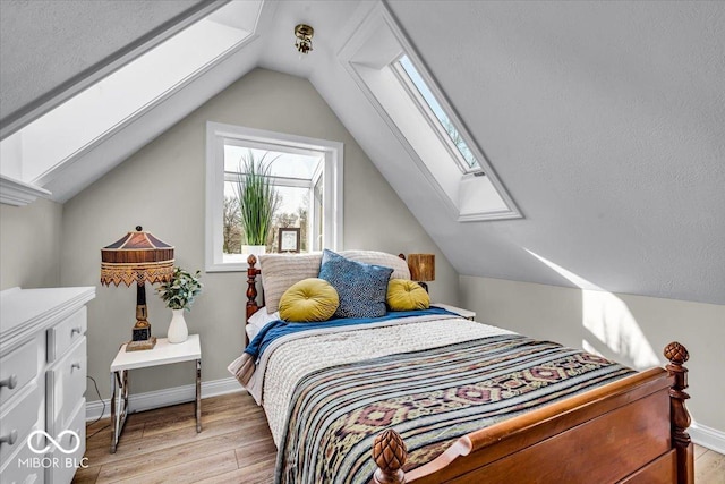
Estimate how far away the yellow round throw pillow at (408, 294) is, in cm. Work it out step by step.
Edge pixels: (386, 295), (429, 295)
True span ≈ 31.8 cm
Span in the image = 429 - 386 = 43 px
Focal length ≈ 340 px
Depth = focal length · true span / span in the image = 340 · 31.8 / 43 = 251.4 cm
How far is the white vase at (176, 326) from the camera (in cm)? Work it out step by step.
Edge pixels: (176, 309), (178, 343)
True span ≈ 23.2 cm
Span in the image = √((178 - 176)² + (343 - 309)²) = 34 px
Depth = focal length · true span / span in the image = 340 · 23.2 / 34 = 232.0 cm
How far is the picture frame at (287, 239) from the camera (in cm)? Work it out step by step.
Edge pixels: (289, 227), (289, 252)
True span ≈ 22.2 cm
Span in the image = 252 - 227 = 25 px
Depth = focal length · true span / span in the image = 340 · 22.2 / 25 = 301.9 cm
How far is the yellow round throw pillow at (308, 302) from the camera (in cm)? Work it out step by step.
Edge pixels: (279, 302), (339, 302)
True span ≈ 38.6 cm
Span in the image = 339 - 279 = 60 px
Depth = focal length · true span / span in the image = 340 · 38.6 / 60 = 218.7 cm
